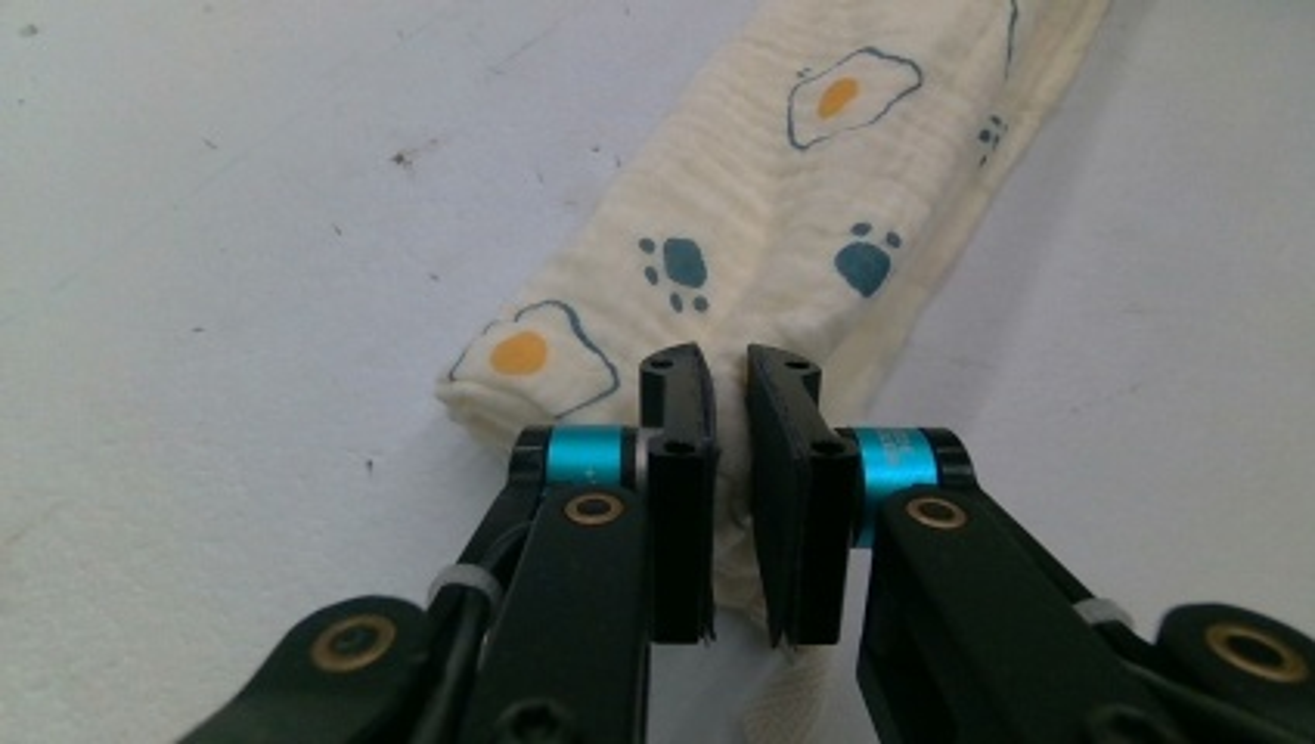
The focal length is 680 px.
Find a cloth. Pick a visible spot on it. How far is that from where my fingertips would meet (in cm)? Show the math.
Where the fingertips would meet: at (715, 416), depth ≈ 11.4 cm
Cloth: at (783, 224), depth ≈ 14.1 cm
Ahead = object depth − fingertip depth = 14.1 − 11.4 = 2.7 cm
Right of the fingertips ≈ 1.7 cm
Down from the fingertips ≈ -3.8 cm
Straight-line distance = √(ahead² + right² + down²) = √(2.7² + 1.7² + (-3.8)²) = 5.0 cm
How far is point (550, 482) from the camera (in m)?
0.082
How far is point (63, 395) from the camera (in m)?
0.147
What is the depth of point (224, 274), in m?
0.162
